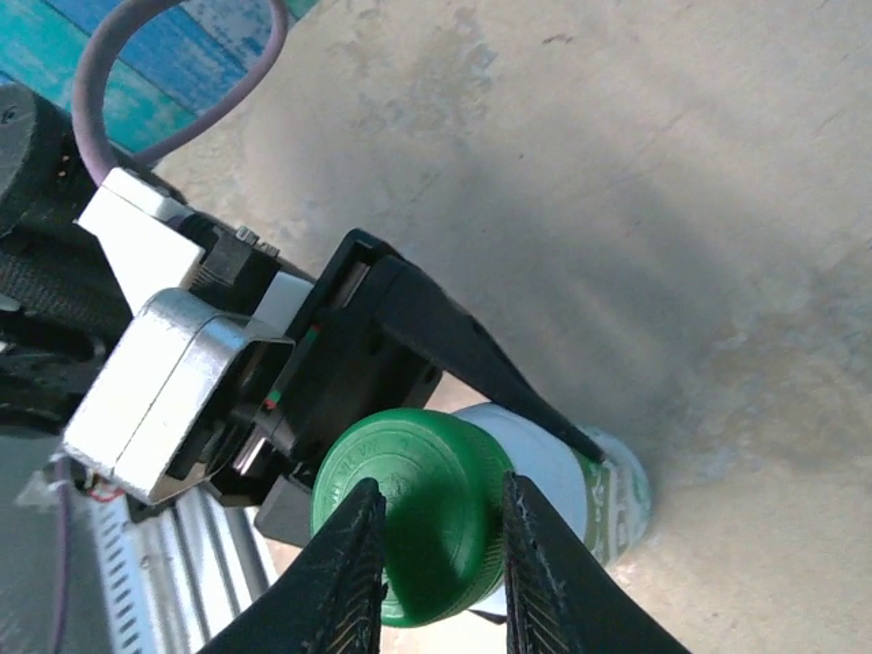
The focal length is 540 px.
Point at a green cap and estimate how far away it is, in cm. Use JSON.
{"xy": [438, 469], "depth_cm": 9.8}
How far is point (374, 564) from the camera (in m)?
0.084
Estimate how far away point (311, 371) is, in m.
0.167
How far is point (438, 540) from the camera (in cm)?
9.5
